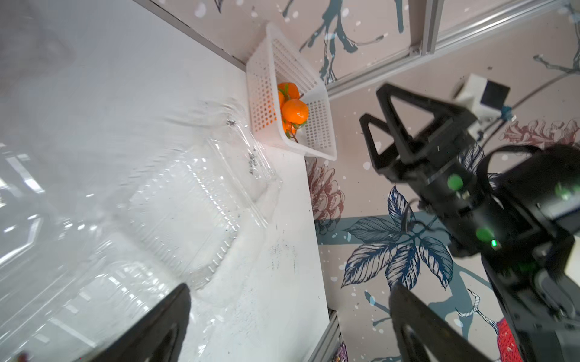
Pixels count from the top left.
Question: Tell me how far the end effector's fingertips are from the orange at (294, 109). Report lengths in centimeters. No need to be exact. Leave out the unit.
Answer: 43

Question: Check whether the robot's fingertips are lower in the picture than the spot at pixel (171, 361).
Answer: no

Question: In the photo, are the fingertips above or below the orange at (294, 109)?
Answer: below

